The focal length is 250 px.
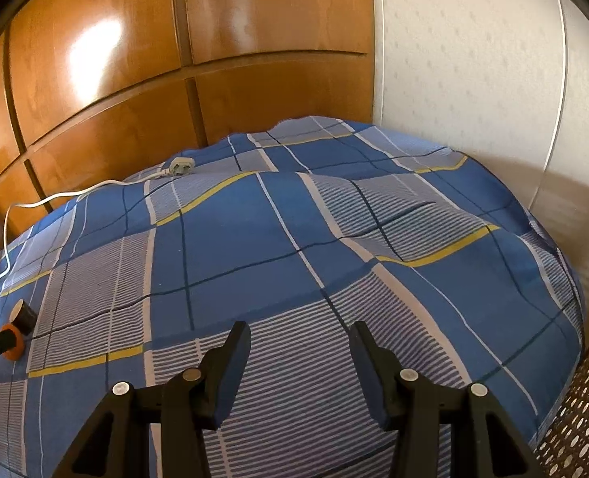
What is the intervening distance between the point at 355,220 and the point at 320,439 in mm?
179

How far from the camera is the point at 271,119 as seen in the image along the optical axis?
0.469 m

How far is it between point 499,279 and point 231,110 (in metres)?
0.491

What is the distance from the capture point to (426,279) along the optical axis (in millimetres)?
171

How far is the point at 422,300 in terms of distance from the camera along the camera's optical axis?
0.133 m

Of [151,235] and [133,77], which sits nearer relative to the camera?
[151,235]

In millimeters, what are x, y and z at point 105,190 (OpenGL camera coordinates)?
(-295, 84, -303)

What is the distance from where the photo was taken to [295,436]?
98mm

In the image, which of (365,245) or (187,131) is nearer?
(365,245)

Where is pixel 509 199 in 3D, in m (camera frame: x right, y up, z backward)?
(0.287, 0.062, -0.240)

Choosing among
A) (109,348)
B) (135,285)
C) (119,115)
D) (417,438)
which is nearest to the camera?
(417,438)

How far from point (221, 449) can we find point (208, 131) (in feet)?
1.604

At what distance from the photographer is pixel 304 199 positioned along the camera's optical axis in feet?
0.768

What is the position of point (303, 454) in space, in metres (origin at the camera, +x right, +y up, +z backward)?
(0.004, -0.107, -0.089)

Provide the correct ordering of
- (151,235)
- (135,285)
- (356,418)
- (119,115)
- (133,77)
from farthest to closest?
(119,115) > (133,77) > (151,235) > (135,285) > (356,418)

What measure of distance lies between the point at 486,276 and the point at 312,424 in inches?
6.89

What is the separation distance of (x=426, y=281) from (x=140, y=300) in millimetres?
229

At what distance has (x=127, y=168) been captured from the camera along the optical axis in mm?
400

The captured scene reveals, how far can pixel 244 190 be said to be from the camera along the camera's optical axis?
0.246 meters

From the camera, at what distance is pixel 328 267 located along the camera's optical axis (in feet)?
0.623

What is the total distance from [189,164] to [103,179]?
23.8 cm

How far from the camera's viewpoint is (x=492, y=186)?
0.860 feet
